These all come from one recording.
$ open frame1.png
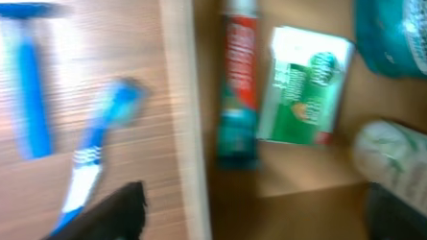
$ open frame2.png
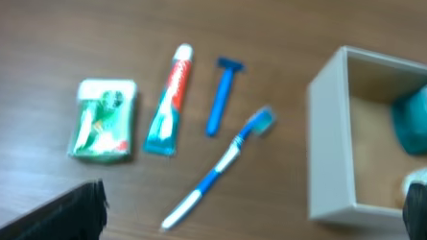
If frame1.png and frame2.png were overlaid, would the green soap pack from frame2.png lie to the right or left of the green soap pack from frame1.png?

left

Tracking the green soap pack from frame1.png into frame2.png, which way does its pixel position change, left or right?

left

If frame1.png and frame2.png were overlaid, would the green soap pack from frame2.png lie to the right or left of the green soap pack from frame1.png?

left

